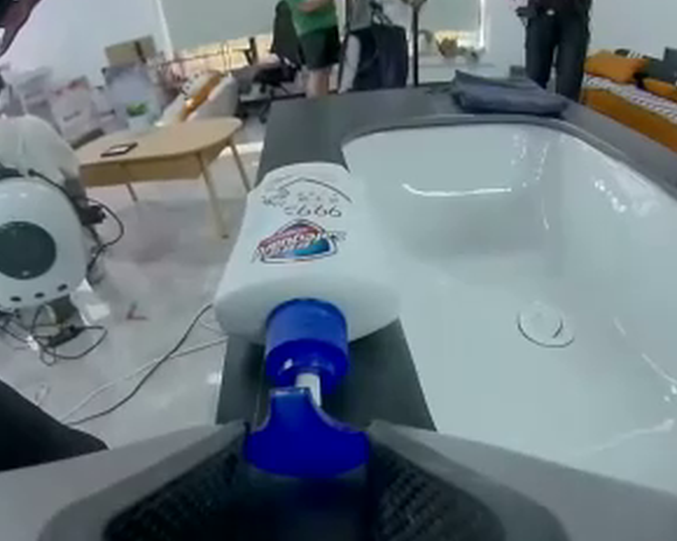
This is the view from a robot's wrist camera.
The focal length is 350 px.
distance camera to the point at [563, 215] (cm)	38.4
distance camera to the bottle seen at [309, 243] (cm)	14.2
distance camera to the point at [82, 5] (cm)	253.1
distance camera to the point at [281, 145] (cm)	36.1
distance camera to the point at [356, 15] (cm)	198.9
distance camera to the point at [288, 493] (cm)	11.6
